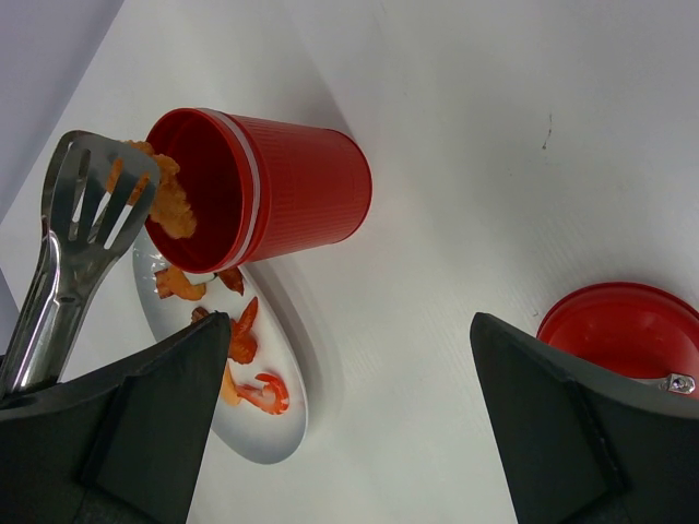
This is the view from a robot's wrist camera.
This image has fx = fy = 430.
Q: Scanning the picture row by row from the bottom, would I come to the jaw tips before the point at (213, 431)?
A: No.
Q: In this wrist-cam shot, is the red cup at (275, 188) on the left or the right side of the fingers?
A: The red cup at (275, 188)? left.
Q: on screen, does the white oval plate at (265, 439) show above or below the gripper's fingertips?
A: In the picture, the white oval plate at (265, 439) is below the gripper's fingertips.
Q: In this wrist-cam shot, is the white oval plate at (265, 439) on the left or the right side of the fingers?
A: The white oval plate at (265, 439)? left.
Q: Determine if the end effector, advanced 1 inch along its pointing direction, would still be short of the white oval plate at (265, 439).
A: Yes.
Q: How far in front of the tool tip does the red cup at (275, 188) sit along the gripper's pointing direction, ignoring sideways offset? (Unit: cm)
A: 12.4 centimetres from the fingertips.
